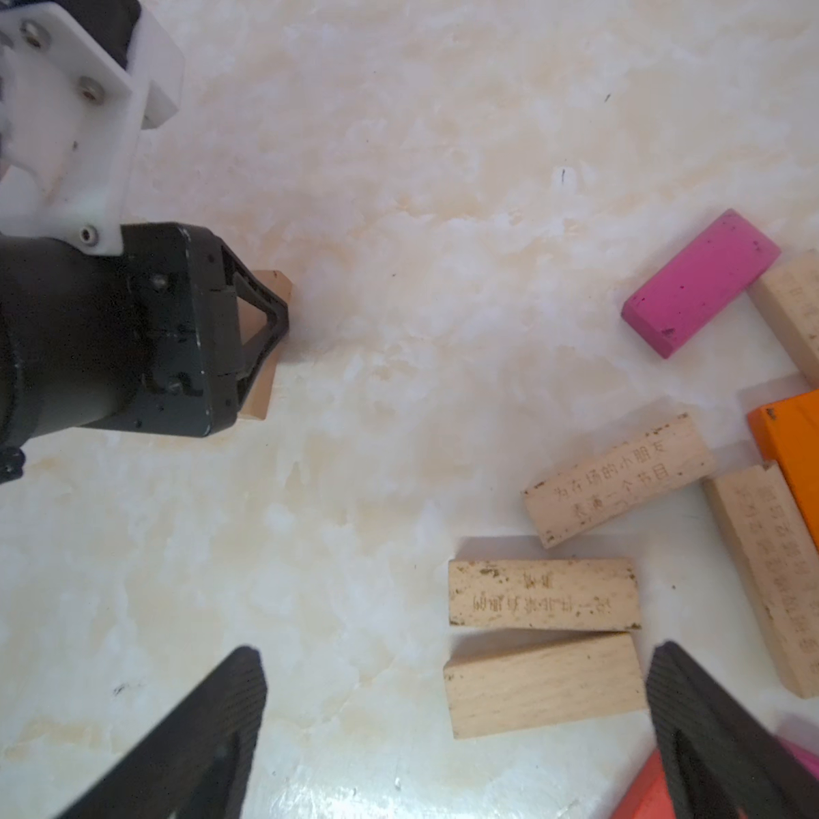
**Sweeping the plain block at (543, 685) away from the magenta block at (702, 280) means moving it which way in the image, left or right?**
Left

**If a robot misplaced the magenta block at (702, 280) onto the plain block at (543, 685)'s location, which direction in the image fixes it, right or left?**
Right

